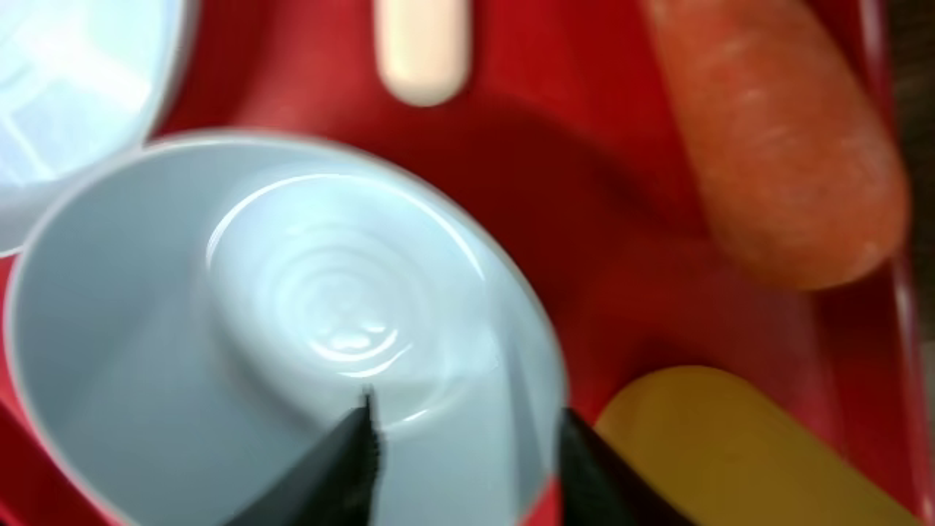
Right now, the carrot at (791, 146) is 89 mm from the gripper tips.
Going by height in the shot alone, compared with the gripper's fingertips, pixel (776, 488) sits lower.
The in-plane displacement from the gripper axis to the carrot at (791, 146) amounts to 67 mm to the right and 51 mm up.
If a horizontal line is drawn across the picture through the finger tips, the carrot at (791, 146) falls above it.
